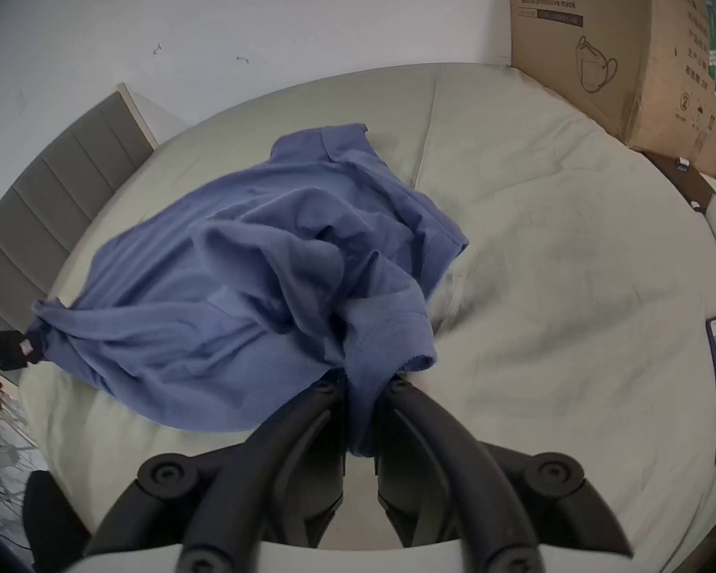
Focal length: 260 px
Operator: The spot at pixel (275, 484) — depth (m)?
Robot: 0.047 m or so.
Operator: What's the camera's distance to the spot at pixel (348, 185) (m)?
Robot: That's 0.228 m.
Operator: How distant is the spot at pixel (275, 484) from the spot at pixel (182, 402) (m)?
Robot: About 0.149 m apart.
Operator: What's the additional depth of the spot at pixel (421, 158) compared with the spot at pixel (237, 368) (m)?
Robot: Depth difference is 0.112 m.
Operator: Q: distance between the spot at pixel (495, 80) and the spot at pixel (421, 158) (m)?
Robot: 0.468 m or so.
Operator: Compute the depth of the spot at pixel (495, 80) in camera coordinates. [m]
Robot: 0.431 m from the camera.
